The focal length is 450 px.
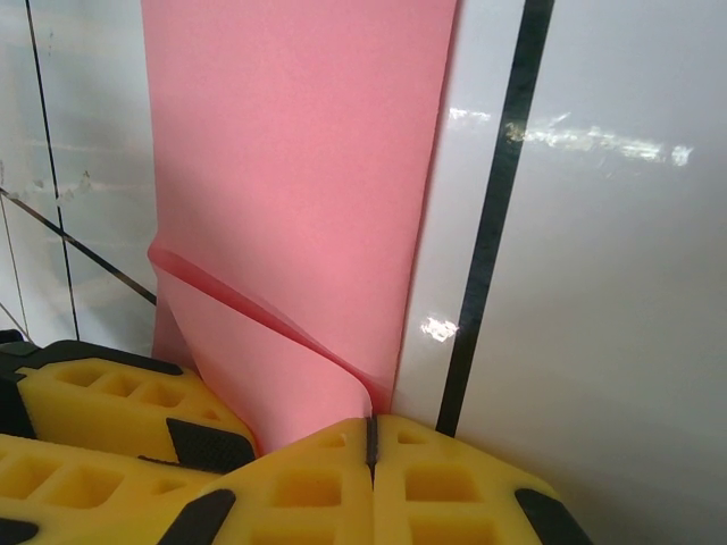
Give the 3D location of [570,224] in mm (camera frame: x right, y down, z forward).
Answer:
(29, -7, 61)

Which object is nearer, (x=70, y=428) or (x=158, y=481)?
(x=158, y=481)

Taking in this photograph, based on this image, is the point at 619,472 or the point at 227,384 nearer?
the point at 619,472

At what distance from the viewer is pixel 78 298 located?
0.21 metres

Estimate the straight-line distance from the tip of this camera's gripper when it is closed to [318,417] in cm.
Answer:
1.6

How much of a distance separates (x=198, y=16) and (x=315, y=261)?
65mm

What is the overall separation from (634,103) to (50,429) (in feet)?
0.46

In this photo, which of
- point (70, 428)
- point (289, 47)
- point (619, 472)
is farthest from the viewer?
point (70, 428)

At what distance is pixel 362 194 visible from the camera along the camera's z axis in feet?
0.28

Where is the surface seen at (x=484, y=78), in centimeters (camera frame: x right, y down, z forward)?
(1.8, -2.9, 6.5)

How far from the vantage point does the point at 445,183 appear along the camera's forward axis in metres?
0.07

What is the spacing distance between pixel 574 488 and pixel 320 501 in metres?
0.04

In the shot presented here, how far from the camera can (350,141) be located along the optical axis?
0.08 metres

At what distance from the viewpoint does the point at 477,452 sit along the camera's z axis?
0.07 metres

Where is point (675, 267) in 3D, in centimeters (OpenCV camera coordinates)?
(3.8, -0.1, 5.5)

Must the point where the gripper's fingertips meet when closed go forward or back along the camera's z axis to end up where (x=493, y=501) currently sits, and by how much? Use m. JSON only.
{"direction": "back", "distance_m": 0.034}

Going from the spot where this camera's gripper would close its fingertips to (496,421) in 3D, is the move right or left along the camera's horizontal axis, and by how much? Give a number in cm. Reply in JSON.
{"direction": "right", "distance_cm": 2.1}

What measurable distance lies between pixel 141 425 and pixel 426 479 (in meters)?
0.08

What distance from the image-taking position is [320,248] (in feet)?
0.31

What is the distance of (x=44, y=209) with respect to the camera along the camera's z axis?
213mm

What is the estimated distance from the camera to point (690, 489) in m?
0.06

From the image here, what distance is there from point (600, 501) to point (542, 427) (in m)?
0.01

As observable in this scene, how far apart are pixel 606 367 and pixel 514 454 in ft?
0.08

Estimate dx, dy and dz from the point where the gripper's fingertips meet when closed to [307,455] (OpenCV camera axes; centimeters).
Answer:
(-1.1, -0.5, -2.0)

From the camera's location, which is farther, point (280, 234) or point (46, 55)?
point (46, 55)

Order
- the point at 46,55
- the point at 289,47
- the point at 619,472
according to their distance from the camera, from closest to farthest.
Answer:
1. the point at 619,472
2. the point at 289,47
3. the point at 46,55

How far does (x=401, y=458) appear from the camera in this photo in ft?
0.23
